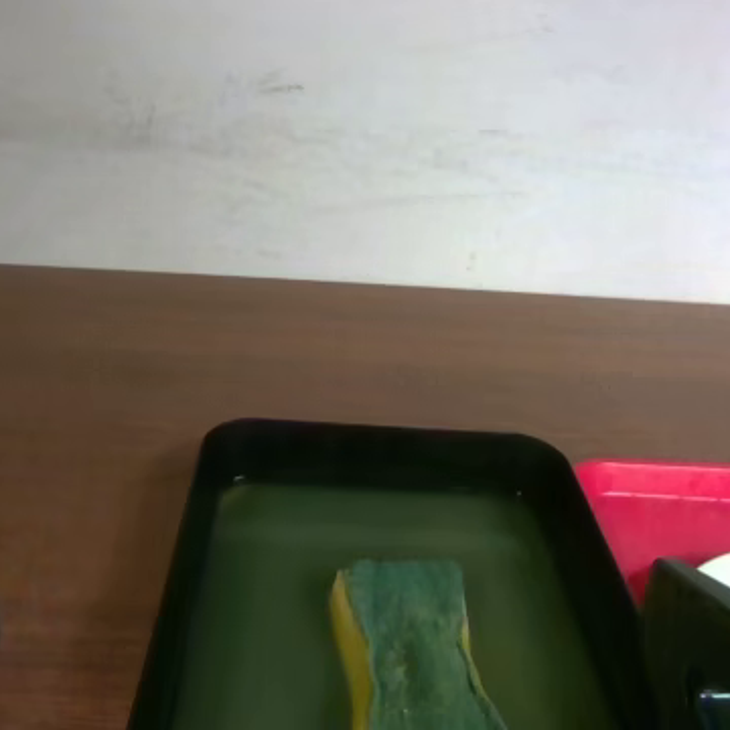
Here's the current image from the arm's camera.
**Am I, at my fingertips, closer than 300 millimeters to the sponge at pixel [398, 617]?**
yes

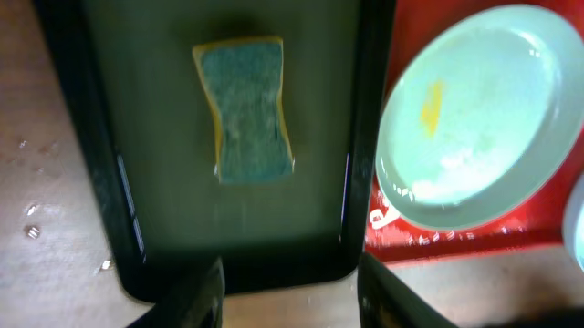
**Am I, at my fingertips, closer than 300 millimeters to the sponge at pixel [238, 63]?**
yes

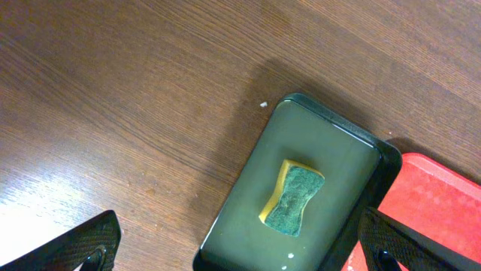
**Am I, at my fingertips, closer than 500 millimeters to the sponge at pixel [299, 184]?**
yes

